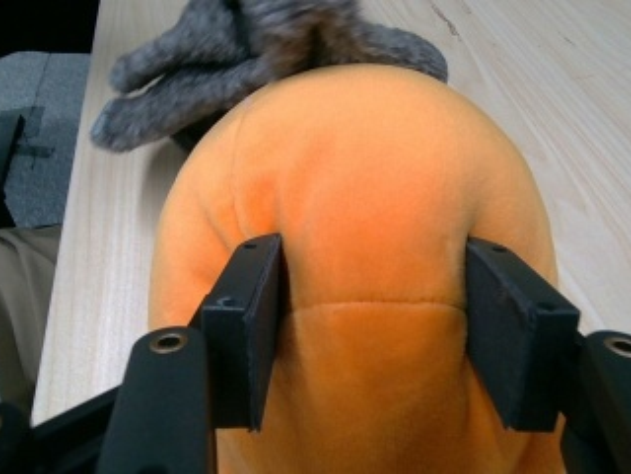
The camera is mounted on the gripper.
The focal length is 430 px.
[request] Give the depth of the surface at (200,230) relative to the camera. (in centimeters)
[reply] 10 centimeters
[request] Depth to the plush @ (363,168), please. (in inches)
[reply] 4 inches
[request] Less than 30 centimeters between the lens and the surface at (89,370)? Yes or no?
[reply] yes
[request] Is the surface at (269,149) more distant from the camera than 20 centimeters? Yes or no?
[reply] no
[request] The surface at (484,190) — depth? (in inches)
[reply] 4 inches
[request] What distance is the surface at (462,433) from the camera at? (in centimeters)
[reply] 8 centimeters
